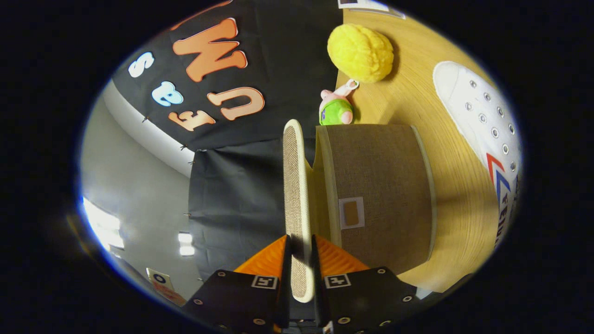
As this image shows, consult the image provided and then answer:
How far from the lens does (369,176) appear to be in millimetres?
168

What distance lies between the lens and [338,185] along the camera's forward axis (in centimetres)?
16.6

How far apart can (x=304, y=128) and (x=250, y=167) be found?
51.7 cm

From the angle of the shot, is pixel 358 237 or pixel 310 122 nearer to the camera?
pixel 358 237

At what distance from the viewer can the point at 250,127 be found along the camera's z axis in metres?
0.992

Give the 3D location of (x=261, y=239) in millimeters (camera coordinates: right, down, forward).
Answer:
(-264, 508, 907)

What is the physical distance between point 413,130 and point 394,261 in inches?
8.78

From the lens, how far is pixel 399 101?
20.7cm

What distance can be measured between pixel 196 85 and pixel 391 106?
84.7 cm

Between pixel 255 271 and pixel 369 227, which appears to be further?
pixel 369 227

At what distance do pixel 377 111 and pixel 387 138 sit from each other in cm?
18.2

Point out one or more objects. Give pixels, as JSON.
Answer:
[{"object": "counter", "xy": [456, 194]}]

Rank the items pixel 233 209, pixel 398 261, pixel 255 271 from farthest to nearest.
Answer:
pixel 233 209, pixel 398 261, pixel 255 271

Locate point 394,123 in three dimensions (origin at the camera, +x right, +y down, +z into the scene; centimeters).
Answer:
(18.5, -11.4, 24.6)

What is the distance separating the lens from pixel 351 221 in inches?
6.13

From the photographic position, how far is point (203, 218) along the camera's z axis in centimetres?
98.4

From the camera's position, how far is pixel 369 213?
156mm

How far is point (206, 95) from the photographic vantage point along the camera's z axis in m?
0.611
